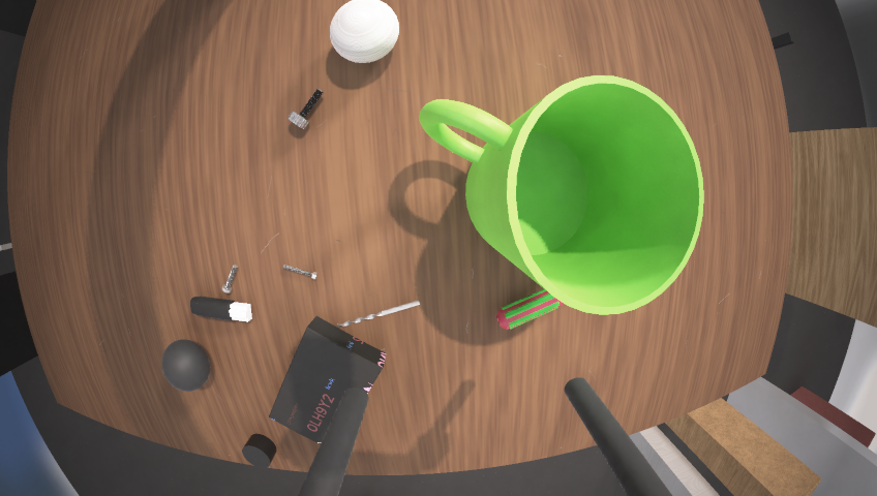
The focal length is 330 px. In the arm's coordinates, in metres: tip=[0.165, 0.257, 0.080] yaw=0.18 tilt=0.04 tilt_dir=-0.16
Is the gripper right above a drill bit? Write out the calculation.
Drill bit: at (383, 312)
Going straight down, the gripper lands at: (449, 307)
Error right in the image ≈ -0.044 m
Error up in the image ≈ -0.001 m
Image right, in the arm's axes = (cos(yaw), sin(yaw)) = (cos(0.18), sin(0.18)) = (0.984, 0.179)
Image up, in the arm's axes = (-sin(yaw), cos(yaw)) = (-0.179, 0.984)
Move = error right * image right + error up * image up = -0.044 * (0.984, 0.179) + (-0.001) * (-0.179, 0.984) = (-0.043, -0.009) m
Target = tip + move = (0.165, 0.257) + (-0.043, -0.009) = (0.122, 0.248) m
Distance to move = sqrt((-0.043)^2 + (-0.009)^2) = 0.044 m
Lined up (within 0.02 m)? 0.044 >= 0.02, so no
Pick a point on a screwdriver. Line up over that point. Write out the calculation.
Screwdriver: at (526, 309)
Going straight down, the gripper lands at: (449, 307)
Error right in the image ≈ 0.050 m
Error up in the image ≈ 0.001 m
Image right, in the arm's axes = (cos(yaw), sin(yaw)) = (cos(0.18), sin(0.18)) = (0.984, 0.179)
Image up, in the arm's axes = (-sin(yaw), cos(yaw)) = (-0.179, 0.984)
Move = error right * image right + error up * image up = 0.050 * (0.984, 0.179) + 0.001 * (-0.179, 0.984) = (0.049, 0.010) m
Target = tip + move = (0.165, 0.257) + (0.049, 0.010) = (0.214, 0.267) m
Distance to move = sqrt(0.049^2 + 0.010^2) = 0.050 m
Lined up already (within 0.02 m)? 0.050 >= 0.02, so no
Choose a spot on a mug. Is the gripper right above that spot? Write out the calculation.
Mug: at (582, 189)
Going straight down, the gripper lands at: (449, 307)
Error right in the image ≈ 0.093 m
Error up in the image ≈ 0.079 m
Image right, in the arm's axes = (cos(yaw), sin(yaw)) = (cos(0.18), sin(0.18)) = (0.984, 0.179)
Image up, in the arm's axes = (-sin(yaw), cos(yaw)) = (-0.179, 0.984)
Move = error right * image right + error up * image up = 0.093 * (0.984, 0.179) + 0.079 * (-0.179, 0.984) = (0.077, 0.094) m
Target = tip + move = (0.165, 0.257) + (0.077, 0.094) = (0.242, 0.351) m
Distance to move = sqrt(0.077^2 + 0.094^2) = 0.122 m
Lined up (within 0.02 m)? 0.122 >= 0.02, so no
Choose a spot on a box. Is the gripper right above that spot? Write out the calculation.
Box: at (324, 377)
Going straight down, the gripper lands at: (449, 307)
Error right in the image ≈ -0.086 m
Error up in the image ≈ -0.041 m
Image right, in the arm's axes = (cos(yaw), sin(yaw)) = (cos(0.18), sin(0.18)) = (0.984, 0.179)
Image up, in the arm's axes = (-sin(yaw), cos(yaw)) = (-0.179, 0.984)
Move = error right * image right + error up * image up = -0.086 * (0.984, 0.179) + (-0.041) * (-0.179, 0.984) = (-0.077, -0.056) m
Target = tip + move = (0.165, 0.257) + (-0.077, -0.056) = (0.088, 0.201) m
Distance to move = sqrt((-0.077)^2 + (-0.056)^2) = 0.095 m
Lined up (within 0.02 m)? 0.095 >= 0.02, so no
